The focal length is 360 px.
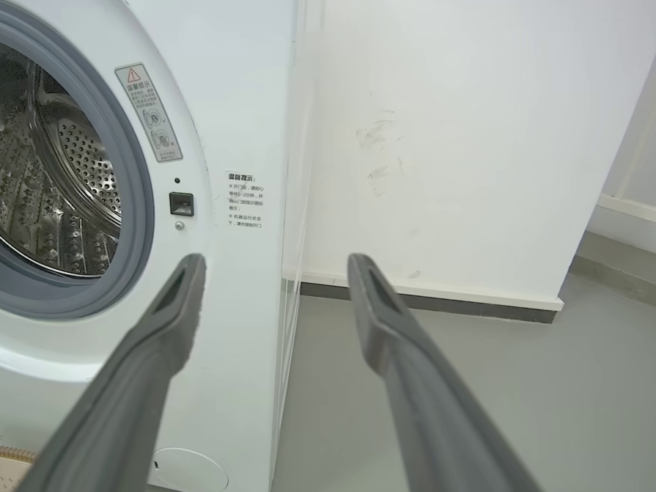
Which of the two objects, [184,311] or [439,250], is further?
[439,250]

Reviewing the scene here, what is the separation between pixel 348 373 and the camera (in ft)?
2.645

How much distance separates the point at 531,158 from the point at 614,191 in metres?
0.806

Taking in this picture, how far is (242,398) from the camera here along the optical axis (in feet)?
1.342

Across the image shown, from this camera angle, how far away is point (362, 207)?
0.930 metres

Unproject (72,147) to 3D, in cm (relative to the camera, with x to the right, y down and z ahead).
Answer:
(-51.8, -20.1, 66.4)

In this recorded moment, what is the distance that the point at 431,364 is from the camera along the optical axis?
0.259 feet

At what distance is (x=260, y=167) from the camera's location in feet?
0.946

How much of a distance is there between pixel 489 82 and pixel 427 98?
12.4 centimetres

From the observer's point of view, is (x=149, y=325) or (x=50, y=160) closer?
(x=149, y=325)

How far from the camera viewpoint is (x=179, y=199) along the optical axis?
0.322 m

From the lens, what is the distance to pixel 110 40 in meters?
0.263

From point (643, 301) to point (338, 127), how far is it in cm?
109.1

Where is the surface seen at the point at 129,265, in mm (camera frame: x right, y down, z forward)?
(-208, 21, 355)

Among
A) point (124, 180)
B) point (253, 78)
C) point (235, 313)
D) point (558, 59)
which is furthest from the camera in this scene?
point (558, 59)

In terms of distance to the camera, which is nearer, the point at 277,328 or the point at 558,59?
the point at 277,328

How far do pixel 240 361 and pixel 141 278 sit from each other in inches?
5.45

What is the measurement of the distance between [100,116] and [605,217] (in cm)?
170.7

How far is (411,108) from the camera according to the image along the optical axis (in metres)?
0.826

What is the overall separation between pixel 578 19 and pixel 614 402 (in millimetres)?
771

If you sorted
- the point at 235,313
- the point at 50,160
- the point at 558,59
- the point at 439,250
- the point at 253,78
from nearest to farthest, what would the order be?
the point at 253,78
the point at 235,313
the point at 50,160
the point at 558,59
the point at 439,250

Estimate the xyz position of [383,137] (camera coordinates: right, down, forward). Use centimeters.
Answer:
(12.4, -24.8, 85.3)

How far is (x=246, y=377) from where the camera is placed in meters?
0.393
